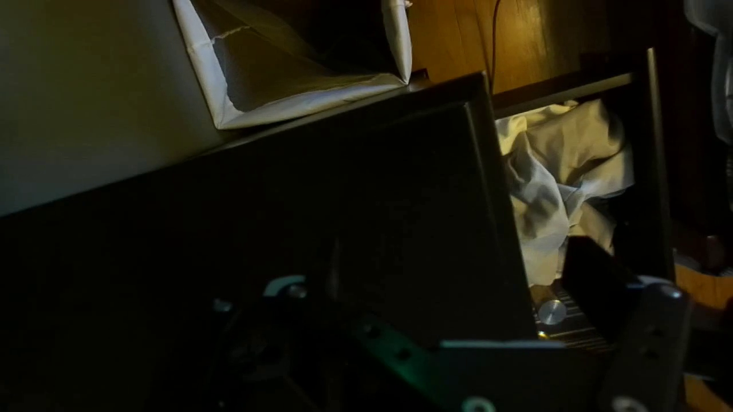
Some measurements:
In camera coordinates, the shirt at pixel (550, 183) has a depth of 534 mm.
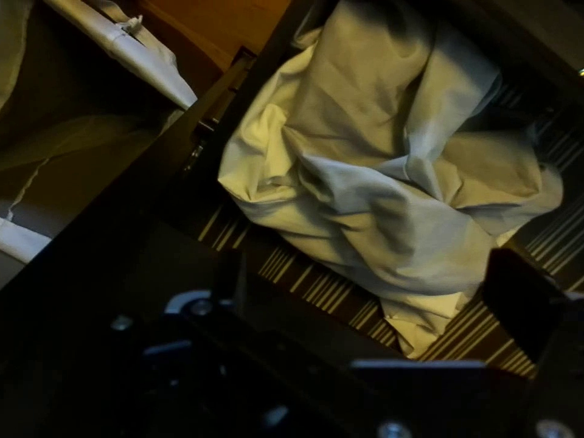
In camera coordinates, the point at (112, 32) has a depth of 671 mm.
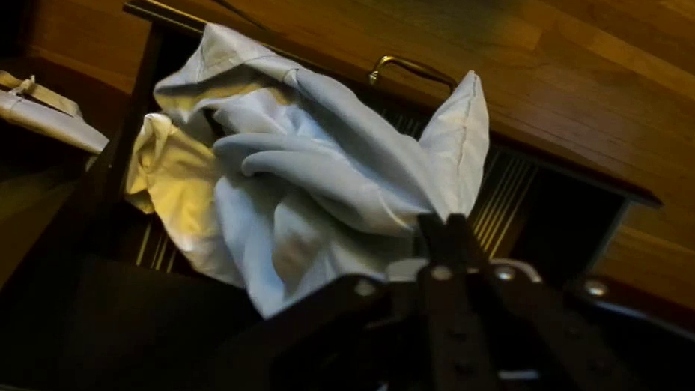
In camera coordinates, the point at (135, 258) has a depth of 685 mm.
